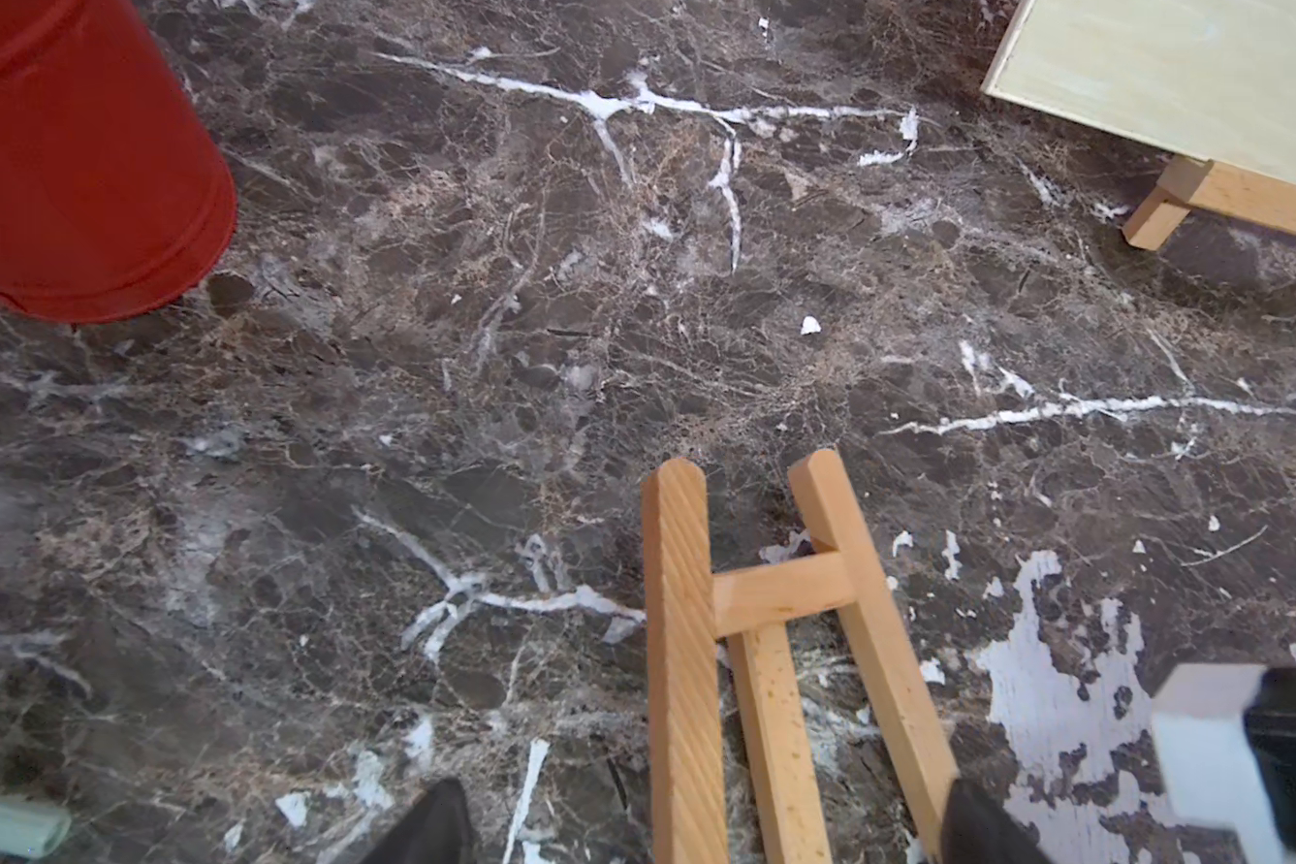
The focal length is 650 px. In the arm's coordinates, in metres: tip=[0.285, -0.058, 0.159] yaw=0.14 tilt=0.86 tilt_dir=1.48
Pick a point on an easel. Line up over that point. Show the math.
Easel: pixel (702, 606)
Going straight down, the gripper lands at: (595, 746)
Gap right in the picture ~ 0.029 m
Gap up in the picture ~ 0.040 m
Picture right, in the arm's axes = (cos(yaw), sin(yaw)) = (cos(0.14), sin(0.14)) = (0.990, 0.140)
Picture up, in the arm's axes = (-sin(yaw), cos(yaw)) = (-0.140, 0.990)
Move = gap right * picture right + gap up * picture up = 0.029 * (0.990, 0.140) + 0.040 * (-0.140, 0.990) = (0.023, 0.044) m
New position = tip + move = (0.285, -0.058) + (0.023, 0.044) = (0.308, -0.014) m
Distance to move = sqrt(0.023**2 + 0.044**2) = 0.050 m
Lined up before moving (within 0.02 m)? 0.050 >= 0.02, so no
